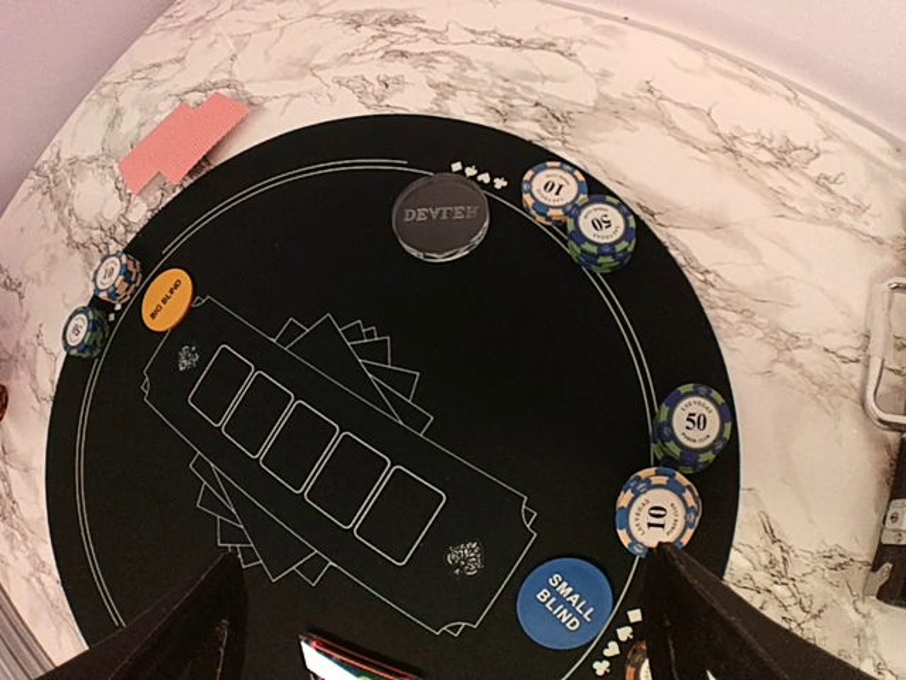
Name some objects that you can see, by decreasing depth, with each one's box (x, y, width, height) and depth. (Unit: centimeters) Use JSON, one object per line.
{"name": "yellow big blind button", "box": [142, 269, 52, 63], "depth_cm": 31.7}
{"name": "poker chip", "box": [93, 252, 49, 51], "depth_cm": 31.4}
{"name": "poker chip", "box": [62, 306, 47, 52], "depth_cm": 30.4}
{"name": "poker chip", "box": [392, 173, 98, 89], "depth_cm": 29.3}
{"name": "poker chip", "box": [521, 162, 66, 63], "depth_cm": 28.0}
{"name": "poker chip", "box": [566, 196, 71, 77], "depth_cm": 26.1}
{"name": "black round poker mat", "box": [47, 115, 686, 565], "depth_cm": 26.0}
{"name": "poker chip", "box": [651, 384, 82, 89], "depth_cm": 21.9}
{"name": "poker chip", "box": [517, 557, 97, 93], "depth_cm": 21.4}
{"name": "poker chip", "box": [616, 468, 86, 89], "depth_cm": 20.4}

